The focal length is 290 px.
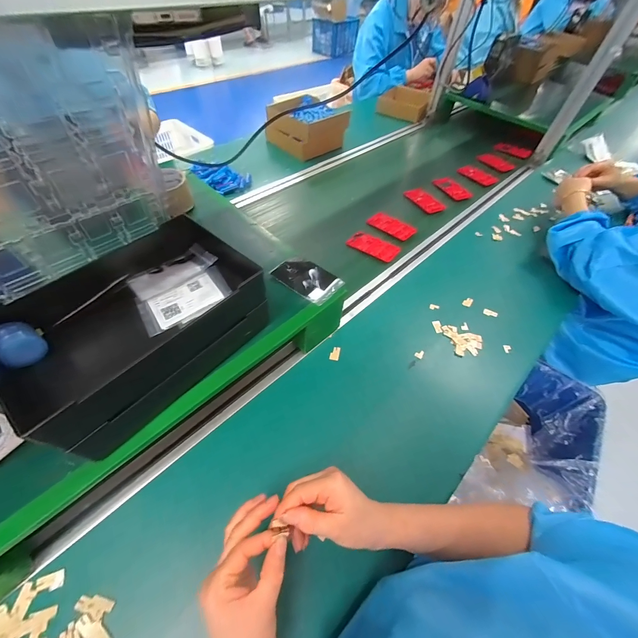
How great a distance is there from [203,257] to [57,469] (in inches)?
11.16

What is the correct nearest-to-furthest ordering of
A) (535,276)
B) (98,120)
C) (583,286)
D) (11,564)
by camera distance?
(98,120) → (11,564) → (583,286) → (535,276)

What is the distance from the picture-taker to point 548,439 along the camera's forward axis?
693 mm

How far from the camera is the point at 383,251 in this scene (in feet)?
2.274

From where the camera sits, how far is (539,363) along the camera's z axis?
2.365ft

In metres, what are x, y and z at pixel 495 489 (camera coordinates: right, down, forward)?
(0.341, 0.329, 0.562)

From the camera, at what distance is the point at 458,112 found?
120.7 centimetres

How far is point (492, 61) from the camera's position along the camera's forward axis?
3.912 ft

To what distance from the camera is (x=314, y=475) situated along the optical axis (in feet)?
1.010

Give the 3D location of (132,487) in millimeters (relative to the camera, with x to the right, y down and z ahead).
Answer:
(-254, 230, 397)

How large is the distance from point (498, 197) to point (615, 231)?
0.321 metres

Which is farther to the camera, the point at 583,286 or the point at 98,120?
the point at 583,286

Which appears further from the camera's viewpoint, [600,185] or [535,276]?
[600,185]

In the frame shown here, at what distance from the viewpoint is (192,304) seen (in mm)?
363

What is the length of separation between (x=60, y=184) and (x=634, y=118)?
2.740 metres

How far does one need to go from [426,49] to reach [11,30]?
1.714m

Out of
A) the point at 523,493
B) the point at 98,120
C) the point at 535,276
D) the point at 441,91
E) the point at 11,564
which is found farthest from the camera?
the point at 441,91

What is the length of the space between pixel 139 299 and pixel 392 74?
1491 millimetres

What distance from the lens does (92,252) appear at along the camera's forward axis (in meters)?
0.345

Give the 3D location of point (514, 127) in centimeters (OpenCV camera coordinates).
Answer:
(76.1, -74.5, 113.1)

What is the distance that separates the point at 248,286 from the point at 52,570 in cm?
40.5

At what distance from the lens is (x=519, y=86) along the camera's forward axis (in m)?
1.282

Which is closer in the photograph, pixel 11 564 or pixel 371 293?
pixel 11 564
